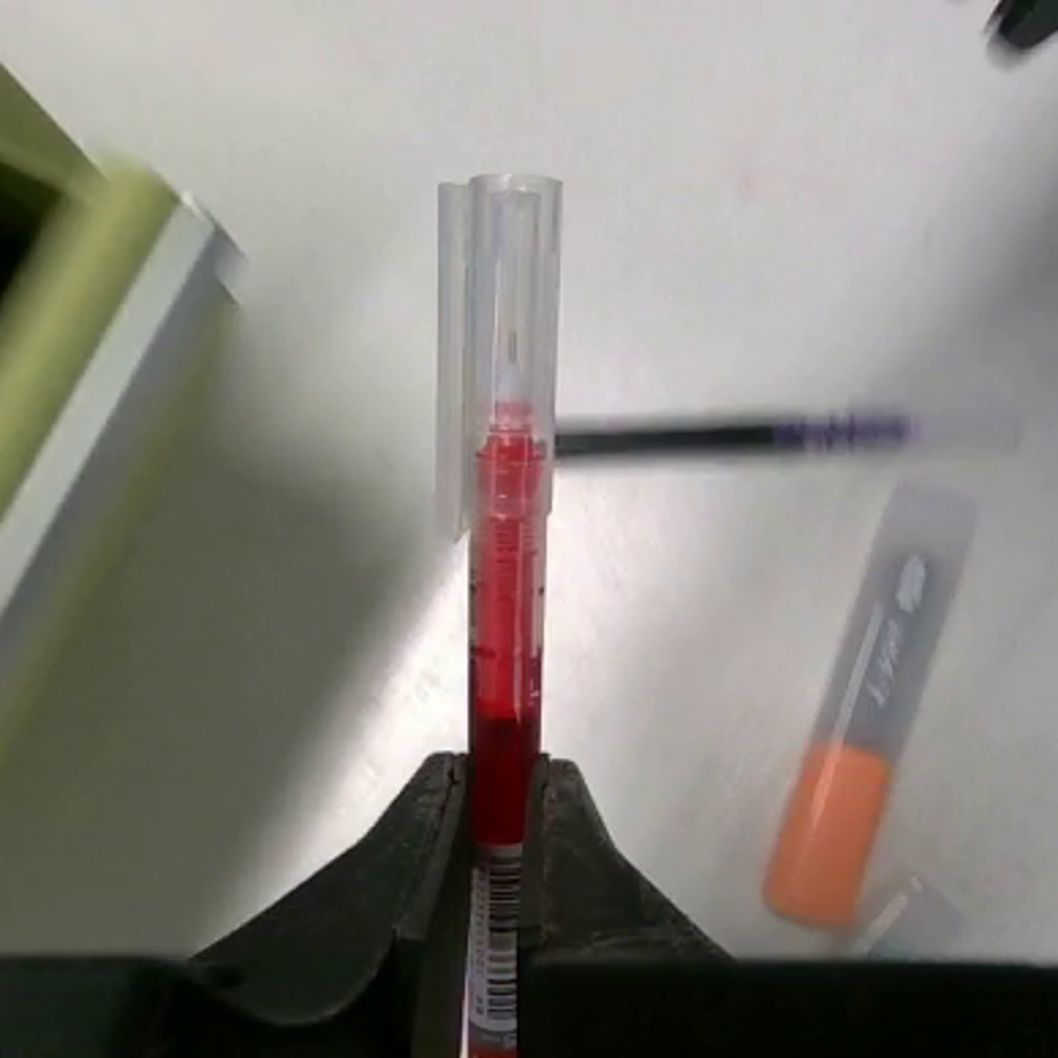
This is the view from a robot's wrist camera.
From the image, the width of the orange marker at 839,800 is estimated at 2.2 centimetres.
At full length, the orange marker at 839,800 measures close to 12.1 centimetres.
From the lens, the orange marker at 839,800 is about 27.1 centimetres away.
